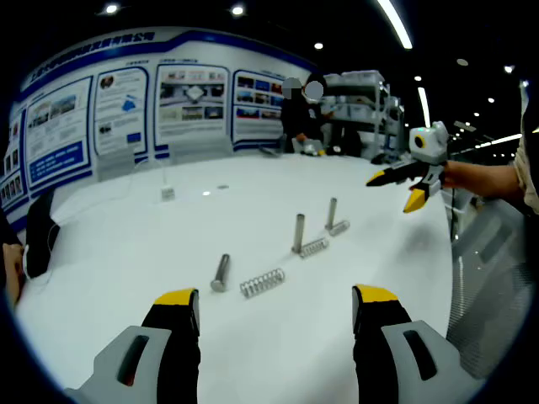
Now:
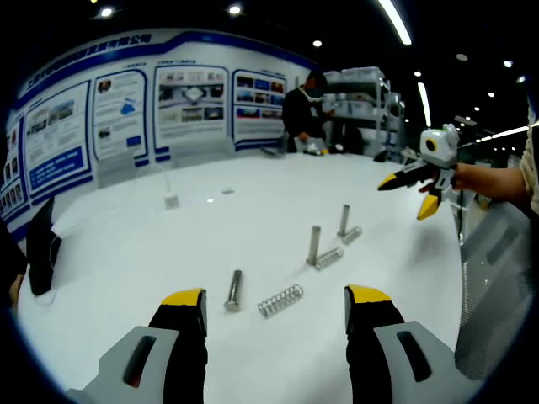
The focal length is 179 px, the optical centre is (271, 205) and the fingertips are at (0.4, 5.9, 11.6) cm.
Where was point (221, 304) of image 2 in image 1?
[208, 283]
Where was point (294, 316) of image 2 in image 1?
[275, 298]
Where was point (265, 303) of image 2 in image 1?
[247, 284]
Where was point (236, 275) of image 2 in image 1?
[224, 258]
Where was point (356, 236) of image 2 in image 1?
[344, 229]
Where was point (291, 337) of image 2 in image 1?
[271, 317]
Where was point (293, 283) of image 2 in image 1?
[276, 267]
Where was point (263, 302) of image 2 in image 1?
[245, 282]
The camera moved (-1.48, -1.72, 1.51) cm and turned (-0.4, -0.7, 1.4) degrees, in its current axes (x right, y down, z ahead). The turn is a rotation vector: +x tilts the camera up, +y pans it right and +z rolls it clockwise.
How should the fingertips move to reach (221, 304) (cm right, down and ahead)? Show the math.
In image 1: (208, 283)
Lens distortion: too large to triangulate
Depth ≈ 17.4 cm
Right of the camera ≈ -5.6 cm
Down from the camera ≈ 11.1 cm
Offset = (right, down, depth) - fingertips = (-5.6, 11.1, 17.4) - (0.4, 5.9, 11.6) = (-6.0, 5.2, 5.8) cm
If I closed now, would that point be between the fingertips? no
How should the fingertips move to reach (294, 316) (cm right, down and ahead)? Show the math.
In image 1: (275, 298)
Lens distortion: too large to triangulate
Depth ≈ 16.2 cm
Right of the camera ≈ 2.4 cm
Down from the camera ≈ 11.6 cm
Offset = (right, down, depth) - fingertips = (2.4, 11.6, 16.2) - (0.4, 5.9, 11.6) = (2.0, 5.7, 4.6) cm
If I closed now, would that point be between the fingertips? no
